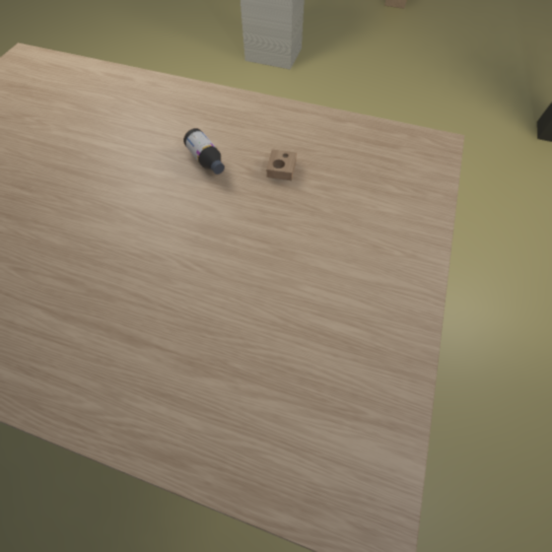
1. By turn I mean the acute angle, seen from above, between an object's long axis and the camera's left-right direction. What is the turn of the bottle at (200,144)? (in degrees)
56°
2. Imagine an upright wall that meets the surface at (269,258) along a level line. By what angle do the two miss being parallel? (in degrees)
90°
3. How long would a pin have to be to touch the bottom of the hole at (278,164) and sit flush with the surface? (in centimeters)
1.9 cm
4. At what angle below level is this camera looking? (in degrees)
61°
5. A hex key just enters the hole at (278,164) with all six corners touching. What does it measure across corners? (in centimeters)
3.1 cm
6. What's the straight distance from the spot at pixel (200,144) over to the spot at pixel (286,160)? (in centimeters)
20.6 cm
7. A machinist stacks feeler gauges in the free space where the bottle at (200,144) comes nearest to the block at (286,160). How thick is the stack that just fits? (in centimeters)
9.9 cm
